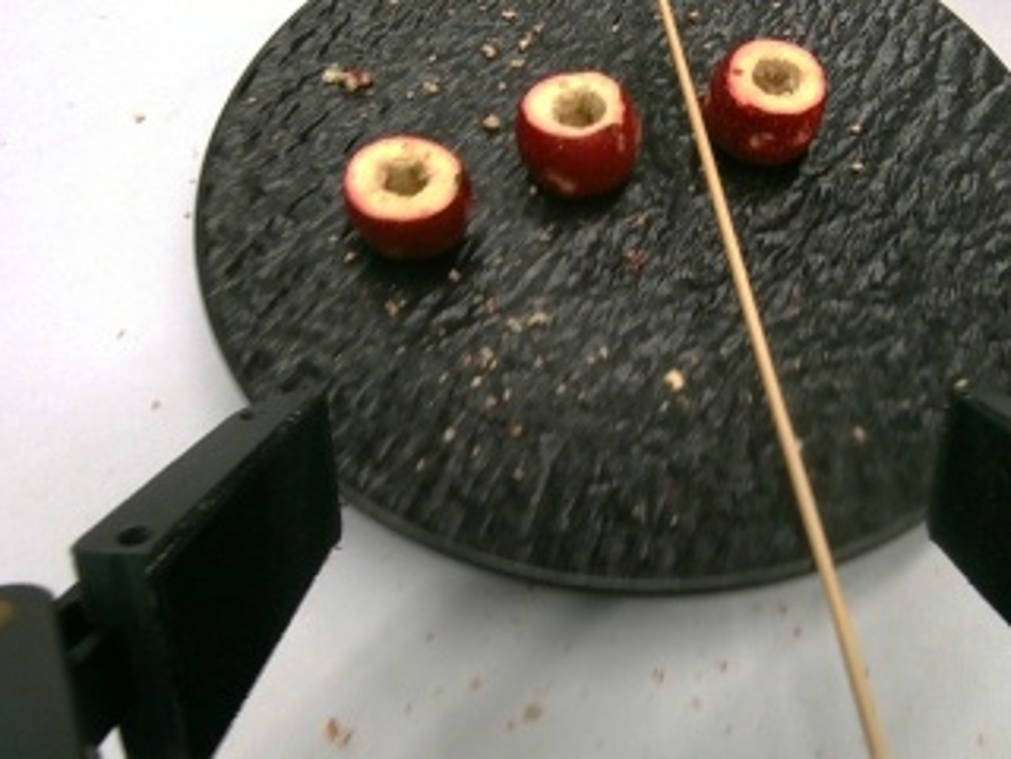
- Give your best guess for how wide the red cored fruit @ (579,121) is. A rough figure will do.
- 3 centimeters
